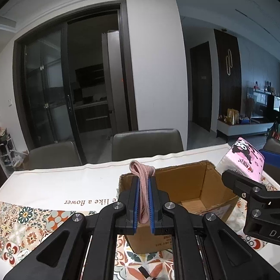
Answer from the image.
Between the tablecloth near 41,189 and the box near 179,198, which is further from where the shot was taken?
the tablecloth
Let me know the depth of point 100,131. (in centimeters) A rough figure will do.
roughly 324 centimeters
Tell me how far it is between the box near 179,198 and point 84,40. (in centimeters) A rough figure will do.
roughly 364 centimeters
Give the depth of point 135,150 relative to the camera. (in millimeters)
roughly 666 millimeters
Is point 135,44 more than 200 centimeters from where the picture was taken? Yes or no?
no
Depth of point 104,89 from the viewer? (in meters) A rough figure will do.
roughly 3.22 meters
